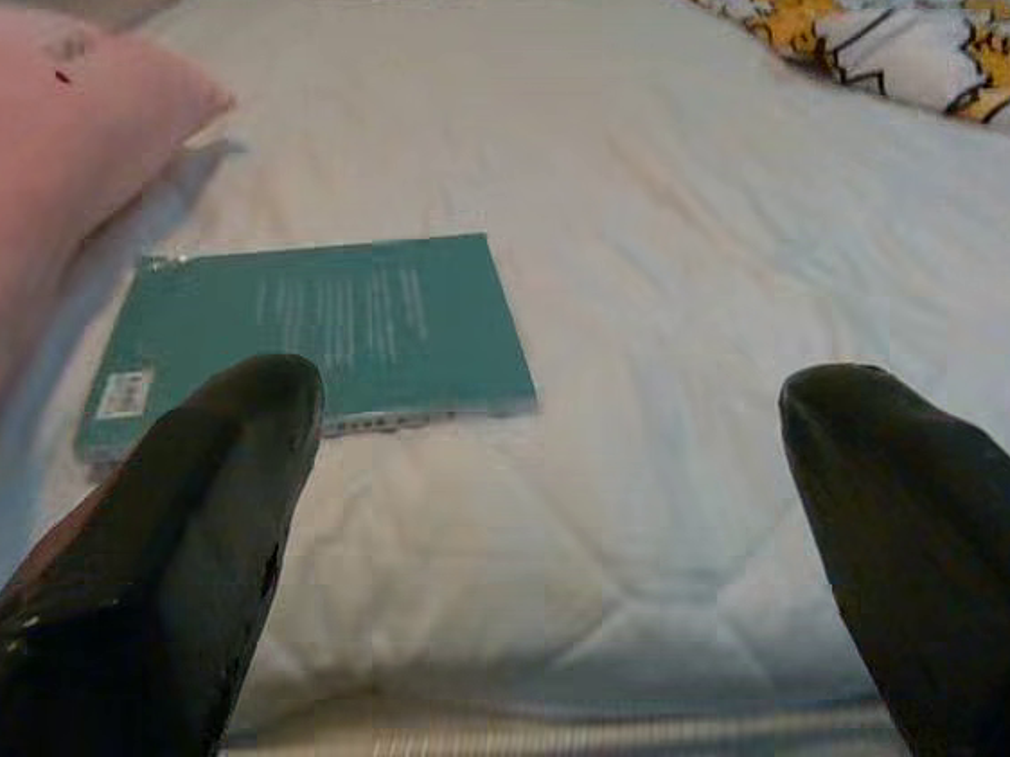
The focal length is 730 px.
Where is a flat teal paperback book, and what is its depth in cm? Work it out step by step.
Position in the image: (317, 333)
Edges: (99, 366), (511, 311)
Size in pixels = √((511 − 99)² + (366 − 311)²) = 416 px
Actual size ≈ 22.7 cm
Distance = focal length × actual size / size in pixels = 730 × 22.7 / 416 = 39.8 cm
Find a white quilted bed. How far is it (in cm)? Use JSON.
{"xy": [667, 288], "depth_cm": 45.8}
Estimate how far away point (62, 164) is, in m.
0.399
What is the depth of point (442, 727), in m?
0.311
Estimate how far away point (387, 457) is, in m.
0.341
